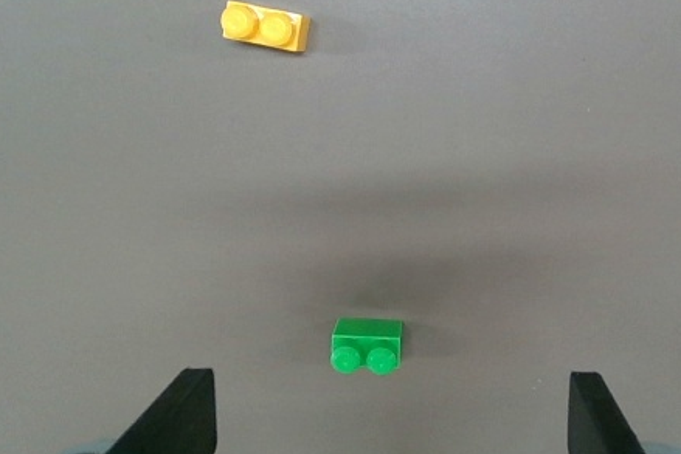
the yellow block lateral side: Left.
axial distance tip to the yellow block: 32.9 cm.
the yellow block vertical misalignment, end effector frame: Up: 14.2 cm.
